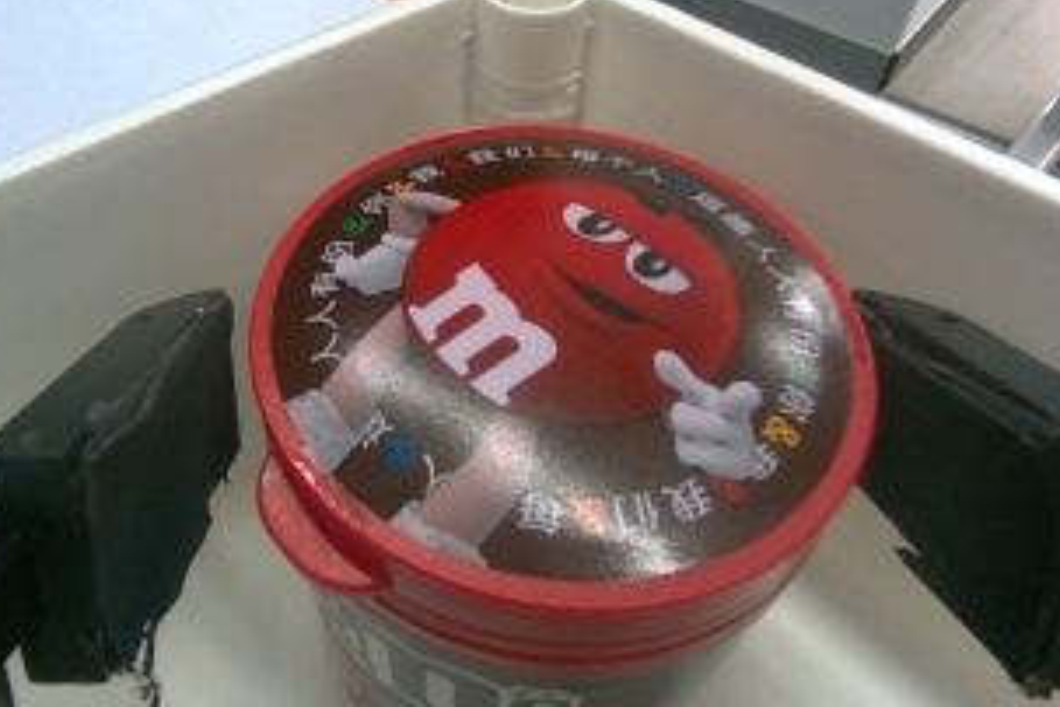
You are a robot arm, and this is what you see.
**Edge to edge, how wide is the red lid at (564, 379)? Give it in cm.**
5.7 cm

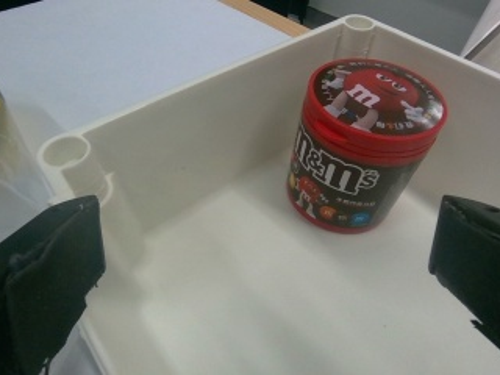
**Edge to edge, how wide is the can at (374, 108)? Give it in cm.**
5.8 cm

